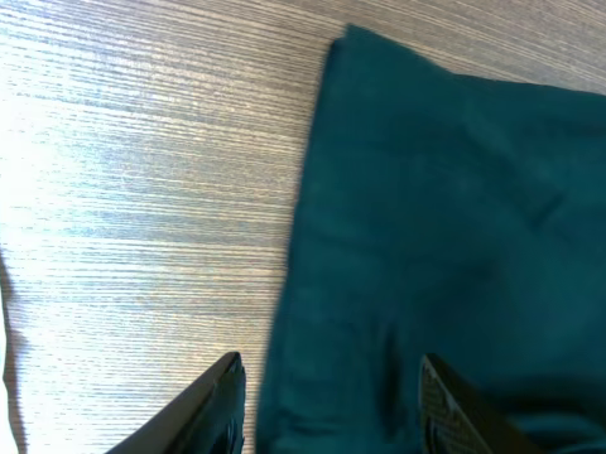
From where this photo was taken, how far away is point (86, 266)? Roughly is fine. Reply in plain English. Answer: Point (86, 266) appears at a camera distance of 0.23 m.
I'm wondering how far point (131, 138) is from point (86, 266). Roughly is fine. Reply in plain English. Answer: The straight-line distance between point (86, 266) and point (131, 138) is 0.07 m.
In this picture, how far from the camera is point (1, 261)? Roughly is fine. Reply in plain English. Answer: The distance between the lens and point (1, 261) is 0.22 m.
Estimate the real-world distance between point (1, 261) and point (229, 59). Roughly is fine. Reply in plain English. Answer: The segment joining point (1, 261) and point (229, 59) has a length of 0.16 m.
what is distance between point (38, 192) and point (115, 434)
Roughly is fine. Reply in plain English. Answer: Measured point to point, point (38, 192) and point (115, 434) are 0.14 m apart.
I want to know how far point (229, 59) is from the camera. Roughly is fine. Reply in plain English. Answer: From the viewpoint of this photo, point (229, 59) is 0.23 m away.
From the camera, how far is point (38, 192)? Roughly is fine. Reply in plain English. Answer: Along the camera's viewing axis, point (38, 192) is 0.22 m out.
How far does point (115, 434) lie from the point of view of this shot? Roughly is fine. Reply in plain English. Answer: Looking through the camera, point (115, 434) is about 0.24 m away.
